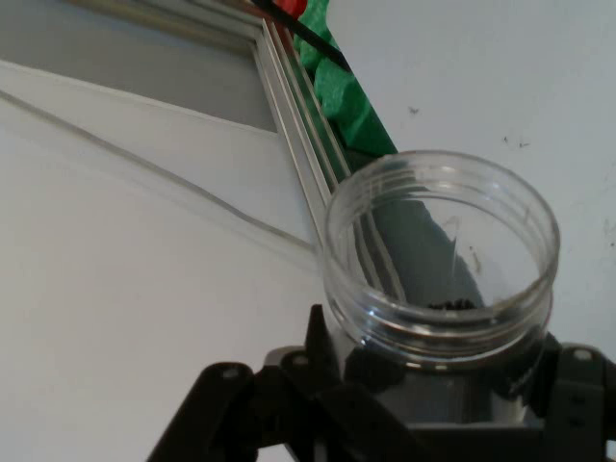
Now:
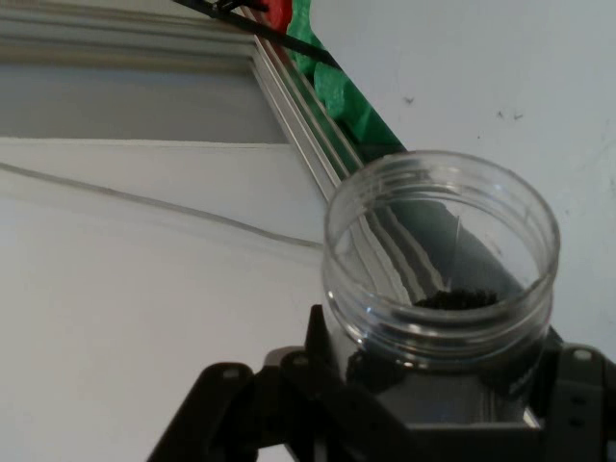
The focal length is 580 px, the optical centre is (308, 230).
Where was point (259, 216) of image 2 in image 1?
[235, 196]
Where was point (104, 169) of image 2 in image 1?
[85, 115]
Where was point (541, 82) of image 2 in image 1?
[554, 115]
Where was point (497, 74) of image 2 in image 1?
[510, 100]
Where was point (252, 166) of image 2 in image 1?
[237, 147]
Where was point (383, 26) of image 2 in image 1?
[402, 33]
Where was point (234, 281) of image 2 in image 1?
[198, 255]
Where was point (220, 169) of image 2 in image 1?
[204, 142]
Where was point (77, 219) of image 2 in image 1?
[48, 158]
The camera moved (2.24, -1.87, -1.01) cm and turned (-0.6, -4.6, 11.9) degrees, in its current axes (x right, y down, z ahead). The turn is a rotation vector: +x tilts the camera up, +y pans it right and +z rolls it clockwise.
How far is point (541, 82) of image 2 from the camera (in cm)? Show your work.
Same point in image 1: (554, 115)
Lens distortion: small
With the camera's turn undone = (554, 115) rotated by (0.6, 4.6, -11.9) degrees = (580, 49)
Shift in x = 580 − 541 = 39 px
Pixels from centre = 580 − 308 = 272 px
Depth = (focal length × move right − pixels from centre × move ahead) / shift = (580 × 2.24 − 272 × (-1.01)) / 39 = (1299.2 − (-274.72)) / 39 = 1573.92 / 39 = 40.4 cm
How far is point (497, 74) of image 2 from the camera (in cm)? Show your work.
Same point in image 1: (510, 100)
Lens distortion: small
With the camera's turn undone = (510, 100) rotated by (0.6, 4.6, -11.9) degrees = (531, 45)
Shift in x = 531 − 497 = 34 px
Pixels from centre = 531 − 308 = 223 px
Depth = (focal length × move right − pixels from centre × move ahead) / shift = (580 × 2.24 − 223 × (-1.01)) / 34 = (1299.2 − (-225.23)) / 34 = 1524.43 / 34 = 44.8 cm
